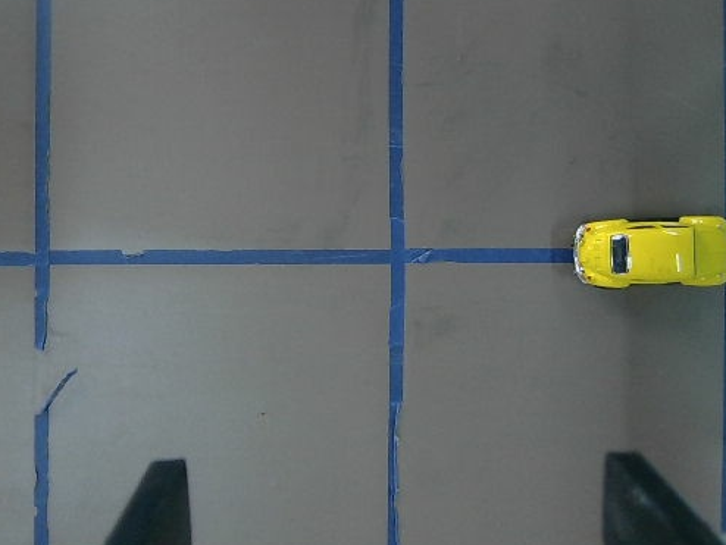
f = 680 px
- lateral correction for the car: Right by 21.1 cm
